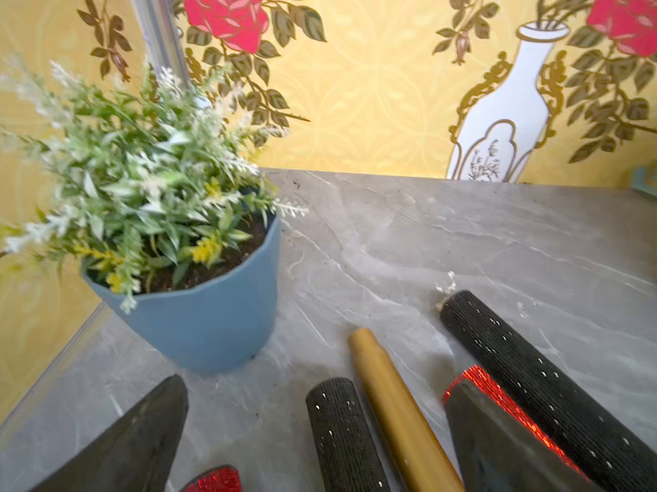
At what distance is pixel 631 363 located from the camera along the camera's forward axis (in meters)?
0.26

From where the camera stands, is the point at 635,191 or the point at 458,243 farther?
the point at 635,191

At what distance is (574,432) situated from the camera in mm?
198

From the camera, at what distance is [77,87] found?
14.5cm

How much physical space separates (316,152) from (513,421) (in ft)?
1.59

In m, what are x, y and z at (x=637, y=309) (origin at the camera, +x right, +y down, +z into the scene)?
(0.316, 0.061, 0.304)

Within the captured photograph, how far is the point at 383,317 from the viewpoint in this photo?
0.29 metres

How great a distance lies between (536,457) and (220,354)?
0.658 ft

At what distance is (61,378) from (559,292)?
1.639 ft

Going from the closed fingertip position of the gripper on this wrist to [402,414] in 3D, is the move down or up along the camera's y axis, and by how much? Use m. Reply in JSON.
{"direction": "down", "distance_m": 0.064}

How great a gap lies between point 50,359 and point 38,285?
0.260 feet

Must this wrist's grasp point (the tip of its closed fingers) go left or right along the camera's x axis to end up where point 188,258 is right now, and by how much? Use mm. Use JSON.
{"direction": "left", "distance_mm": 81}

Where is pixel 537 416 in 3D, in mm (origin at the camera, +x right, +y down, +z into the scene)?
(152, 117, 215)

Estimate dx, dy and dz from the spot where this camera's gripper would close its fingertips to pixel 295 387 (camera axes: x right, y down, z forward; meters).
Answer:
(-0.023, 0.066, 0.141)

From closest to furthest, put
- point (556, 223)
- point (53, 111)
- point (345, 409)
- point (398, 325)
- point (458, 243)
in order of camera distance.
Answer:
point (53, 111), point (345, 409), point (398, 325), point (458, 243), point (556, 223)

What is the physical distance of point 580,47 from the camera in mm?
393

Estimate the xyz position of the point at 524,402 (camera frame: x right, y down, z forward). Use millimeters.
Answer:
(148, 111, 222)

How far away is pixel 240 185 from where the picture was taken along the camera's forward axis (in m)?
0.18

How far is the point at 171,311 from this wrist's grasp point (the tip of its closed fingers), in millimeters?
107

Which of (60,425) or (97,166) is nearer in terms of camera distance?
(97,166)

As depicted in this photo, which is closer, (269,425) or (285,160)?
(269,425)

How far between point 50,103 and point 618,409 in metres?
0.42

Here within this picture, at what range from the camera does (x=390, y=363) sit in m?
0.23

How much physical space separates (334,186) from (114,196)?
1.202 feet

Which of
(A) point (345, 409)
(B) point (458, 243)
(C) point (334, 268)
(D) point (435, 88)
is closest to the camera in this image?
(A) point (345, 409)

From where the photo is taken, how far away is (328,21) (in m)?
0.39

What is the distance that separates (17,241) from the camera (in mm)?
105
